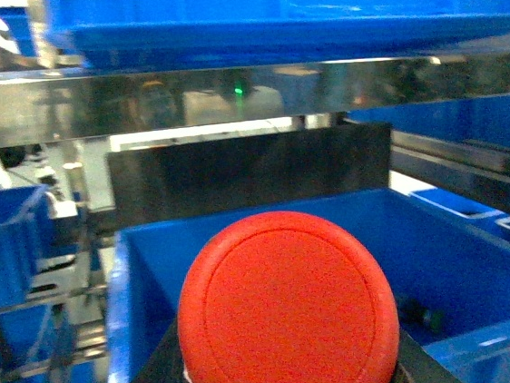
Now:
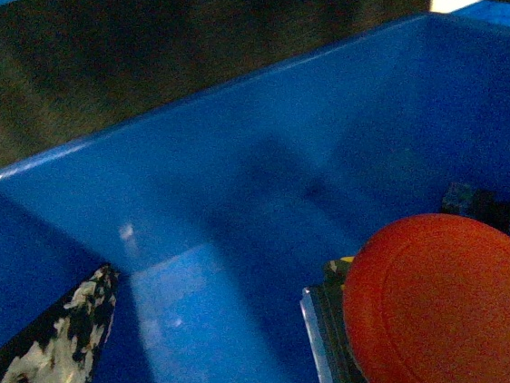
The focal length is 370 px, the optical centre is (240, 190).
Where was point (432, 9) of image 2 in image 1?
[389, 186]
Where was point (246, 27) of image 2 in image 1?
[281, 178]
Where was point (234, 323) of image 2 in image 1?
hidden
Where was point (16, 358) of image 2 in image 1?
on the gripper
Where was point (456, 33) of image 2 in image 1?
[398, 201]
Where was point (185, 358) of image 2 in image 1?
hidden
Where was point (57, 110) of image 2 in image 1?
[174, 201]
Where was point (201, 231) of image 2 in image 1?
hidden
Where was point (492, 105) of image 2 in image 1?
[417, 246]
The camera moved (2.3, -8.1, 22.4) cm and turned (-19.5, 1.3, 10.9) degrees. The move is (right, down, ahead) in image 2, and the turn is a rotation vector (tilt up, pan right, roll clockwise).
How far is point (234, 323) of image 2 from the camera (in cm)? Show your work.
Same point in image 1: hidden, so can't triangulate
Depth ≈ 33.4 cm
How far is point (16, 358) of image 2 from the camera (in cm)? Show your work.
Same point in image 1: it moves with the camera, so can't triangulate
Depth ≈ 6.6 cm
